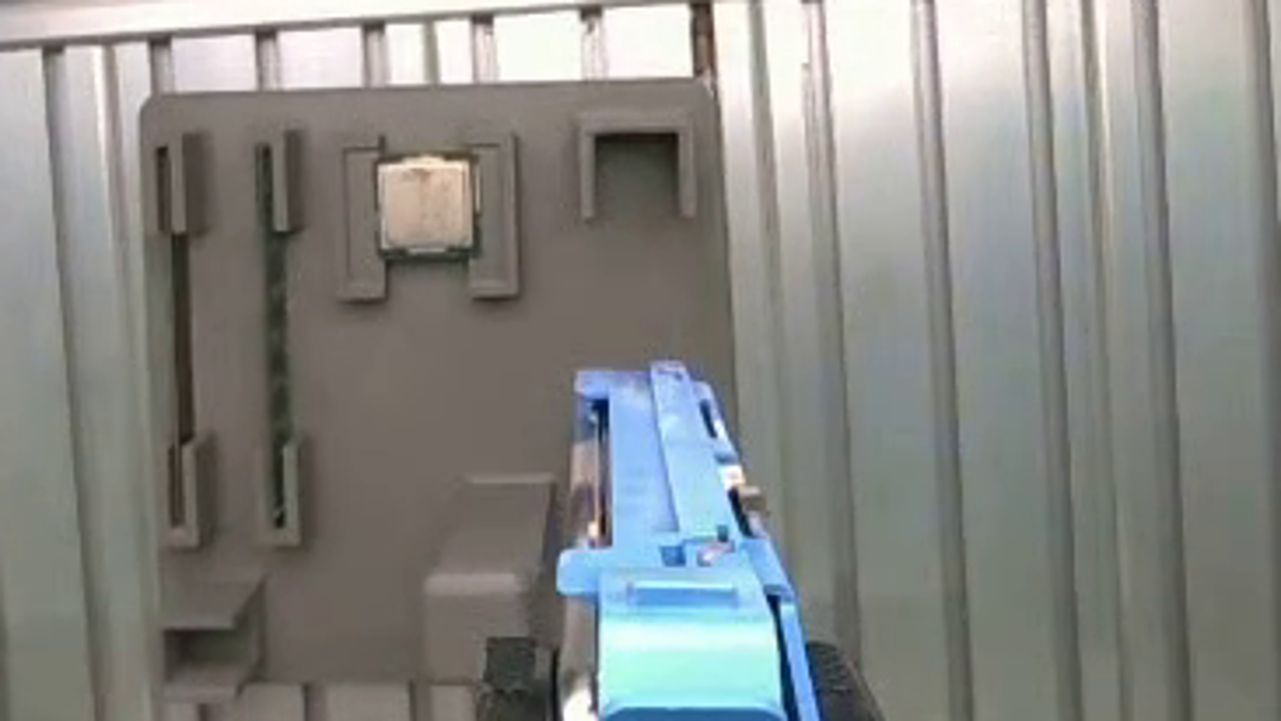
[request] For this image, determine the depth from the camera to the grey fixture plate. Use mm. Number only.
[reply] 503
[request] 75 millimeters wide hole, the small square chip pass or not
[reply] yes
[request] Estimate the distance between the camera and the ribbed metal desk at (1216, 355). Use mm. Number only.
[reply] 502
